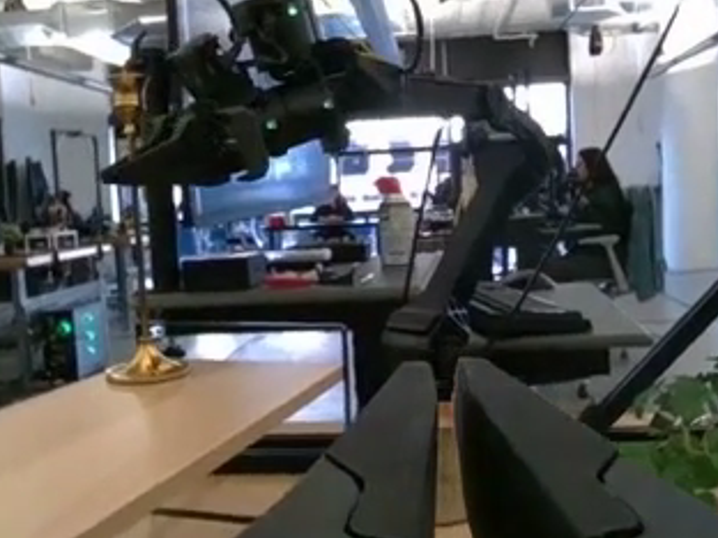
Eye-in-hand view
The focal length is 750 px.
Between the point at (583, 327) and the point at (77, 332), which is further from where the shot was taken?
The point at (77, 332).

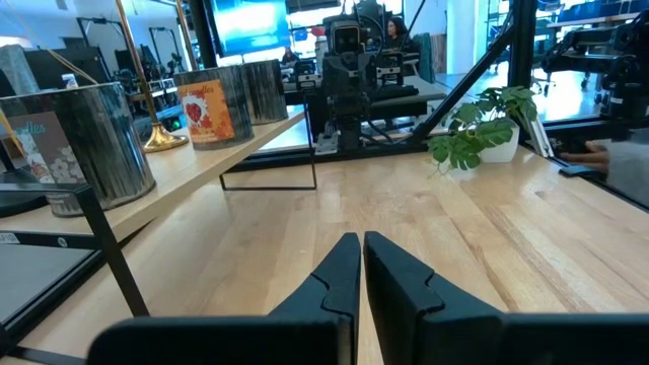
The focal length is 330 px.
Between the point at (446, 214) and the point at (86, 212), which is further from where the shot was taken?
The point at (446, 214).

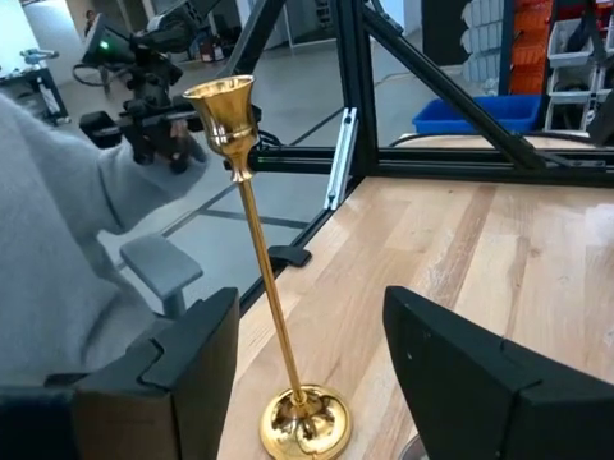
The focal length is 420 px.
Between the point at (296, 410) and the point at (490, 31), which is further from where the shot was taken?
The point at (490, 31).

